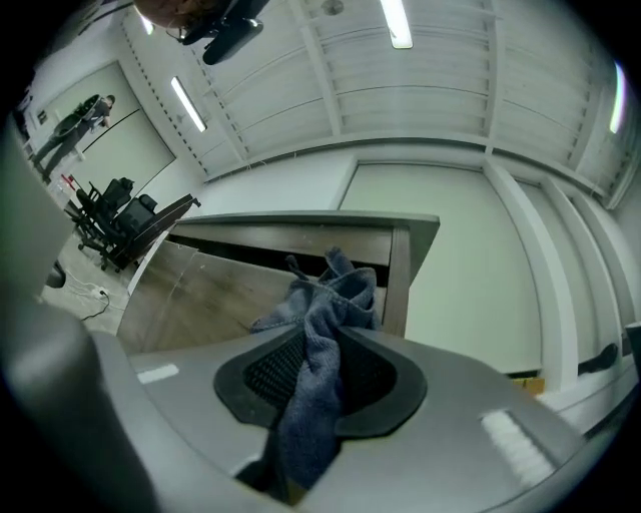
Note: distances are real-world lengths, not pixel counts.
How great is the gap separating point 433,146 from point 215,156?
3828 millimetres

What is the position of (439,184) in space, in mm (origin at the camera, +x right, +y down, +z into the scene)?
(1069, -663, 1147)

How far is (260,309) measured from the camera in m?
0.15

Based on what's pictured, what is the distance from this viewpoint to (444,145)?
1.23 m

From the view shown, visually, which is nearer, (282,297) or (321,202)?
(282,297)

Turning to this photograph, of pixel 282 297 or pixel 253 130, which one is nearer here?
pixel 282 297

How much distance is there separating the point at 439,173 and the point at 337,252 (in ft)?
5.94

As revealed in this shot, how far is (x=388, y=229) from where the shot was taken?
0.16 metres

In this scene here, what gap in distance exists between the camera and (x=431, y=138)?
124.9 centimetres

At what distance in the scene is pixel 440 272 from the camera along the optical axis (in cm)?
76.9

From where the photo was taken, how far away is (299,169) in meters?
1.65

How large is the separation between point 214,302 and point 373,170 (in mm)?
1834

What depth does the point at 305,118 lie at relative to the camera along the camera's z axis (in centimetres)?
160.7

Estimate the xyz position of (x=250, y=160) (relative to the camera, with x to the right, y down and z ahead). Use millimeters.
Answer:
(-1319, -1670, 2254)

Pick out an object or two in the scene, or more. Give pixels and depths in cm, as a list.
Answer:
- blue cloth (327, 312): 10.4 cm

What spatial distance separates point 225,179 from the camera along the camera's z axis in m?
2.56

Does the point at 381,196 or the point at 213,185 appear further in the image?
the point at 213,185

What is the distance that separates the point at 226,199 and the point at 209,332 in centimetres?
226.2
